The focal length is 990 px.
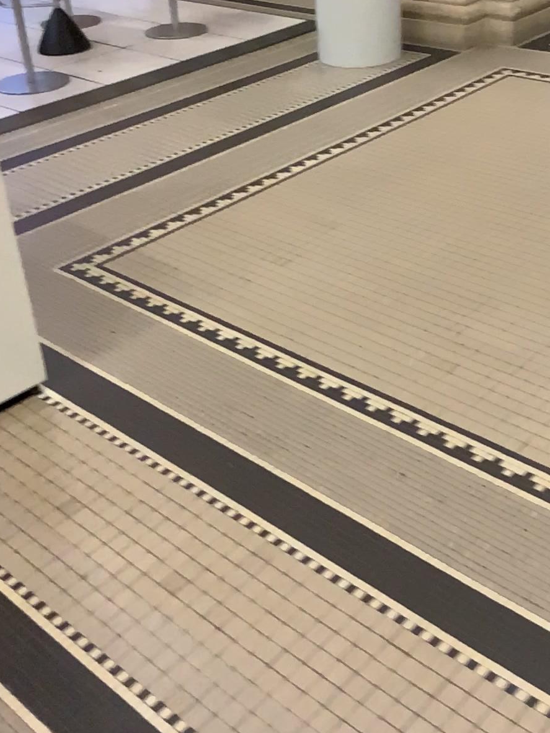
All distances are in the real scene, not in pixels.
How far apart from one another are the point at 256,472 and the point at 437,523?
1.44 ft

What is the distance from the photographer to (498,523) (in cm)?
210

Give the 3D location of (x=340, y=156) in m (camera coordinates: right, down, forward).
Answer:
(0.26, -0.85, 3.95)

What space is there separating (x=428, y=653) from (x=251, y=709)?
0.33 meters

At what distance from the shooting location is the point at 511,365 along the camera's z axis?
2586 mm

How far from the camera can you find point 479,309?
9.30ft

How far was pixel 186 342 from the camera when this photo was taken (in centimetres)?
282

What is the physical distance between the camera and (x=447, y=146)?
3.95 m

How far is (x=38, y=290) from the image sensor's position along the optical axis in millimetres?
3144

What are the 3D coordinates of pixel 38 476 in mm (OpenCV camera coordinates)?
(-549, 254, 2356)

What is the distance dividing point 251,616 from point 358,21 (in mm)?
3614

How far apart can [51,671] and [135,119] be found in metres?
3.17

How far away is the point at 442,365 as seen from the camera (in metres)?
2.61

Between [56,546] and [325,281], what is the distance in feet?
4.13

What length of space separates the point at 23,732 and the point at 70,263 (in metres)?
1.83

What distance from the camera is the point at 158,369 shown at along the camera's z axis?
271 centimetres

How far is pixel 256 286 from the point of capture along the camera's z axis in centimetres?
306

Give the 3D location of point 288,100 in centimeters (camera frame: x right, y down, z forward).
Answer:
(6, -125, 459)
